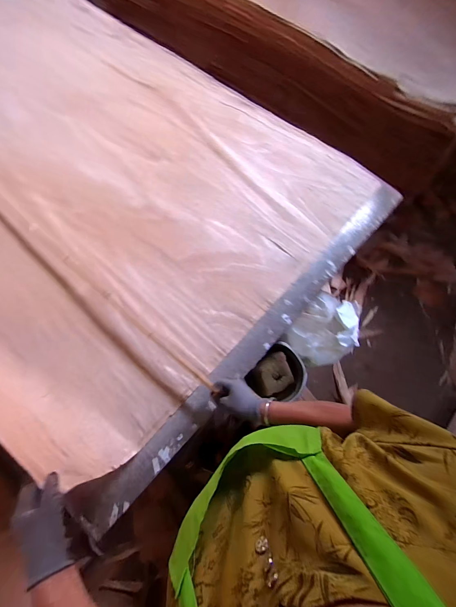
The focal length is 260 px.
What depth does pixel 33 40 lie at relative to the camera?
3.797 feet

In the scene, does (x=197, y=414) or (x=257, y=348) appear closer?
(x=197, y=414)

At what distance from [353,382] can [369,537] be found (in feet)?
4.660

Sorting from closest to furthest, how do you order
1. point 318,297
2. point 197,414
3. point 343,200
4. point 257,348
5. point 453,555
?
point 453,555 → point 197,414 → point 257,348 → point 318,297 → point 343,200

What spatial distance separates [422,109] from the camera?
1.236 metres

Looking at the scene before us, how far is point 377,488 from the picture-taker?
0.216 meters

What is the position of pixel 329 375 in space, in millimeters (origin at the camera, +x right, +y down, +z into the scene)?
(555, 390, 1417)

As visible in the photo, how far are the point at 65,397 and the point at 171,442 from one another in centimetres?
29.4

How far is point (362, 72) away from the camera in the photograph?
1.358 m

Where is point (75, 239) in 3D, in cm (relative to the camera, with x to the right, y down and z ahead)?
(-45.7, -19.3, 78.2)

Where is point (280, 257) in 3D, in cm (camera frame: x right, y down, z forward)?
(15.9, -13.9, 78.1)

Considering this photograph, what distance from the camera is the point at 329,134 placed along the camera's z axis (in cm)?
168.4

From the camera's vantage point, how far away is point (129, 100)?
994 mm

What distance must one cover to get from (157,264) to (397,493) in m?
0.716

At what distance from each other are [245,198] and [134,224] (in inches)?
14.45

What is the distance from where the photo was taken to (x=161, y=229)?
32.40 inches

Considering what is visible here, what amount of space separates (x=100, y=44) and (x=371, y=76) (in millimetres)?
1314

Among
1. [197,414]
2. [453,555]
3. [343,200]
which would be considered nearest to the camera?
[453,555]

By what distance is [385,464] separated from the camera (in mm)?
229

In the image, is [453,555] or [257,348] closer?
[453,555]

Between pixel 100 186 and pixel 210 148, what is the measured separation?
0.398 m

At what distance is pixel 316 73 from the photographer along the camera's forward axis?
4.992ft

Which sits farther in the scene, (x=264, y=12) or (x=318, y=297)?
(x=264, y=12)
